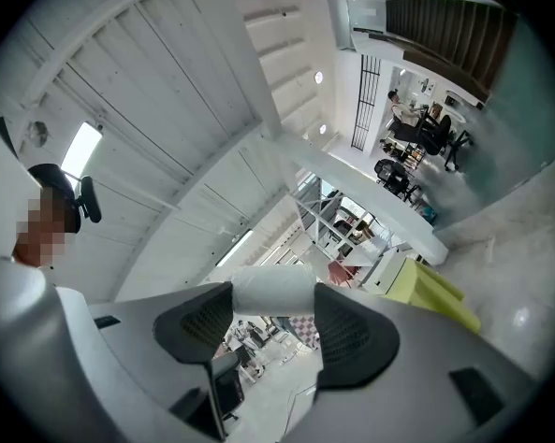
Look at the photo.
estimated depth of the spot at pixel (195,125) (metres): 1.35
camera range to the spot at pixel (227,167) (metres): 2.13
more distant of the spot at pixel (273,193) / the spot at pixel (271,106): spot at pixel (273,193)
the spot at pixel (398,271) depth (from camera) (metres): 0.58
